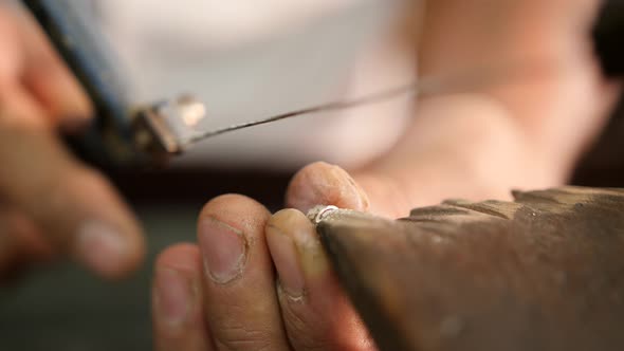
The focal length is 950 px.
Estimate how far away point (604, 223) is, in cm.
16.6
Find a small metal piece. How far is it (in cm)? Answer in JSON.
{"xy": [168, 125], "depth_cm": 19.8}
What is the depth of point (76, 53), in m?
0.211
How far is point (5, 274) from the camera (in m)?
0.294
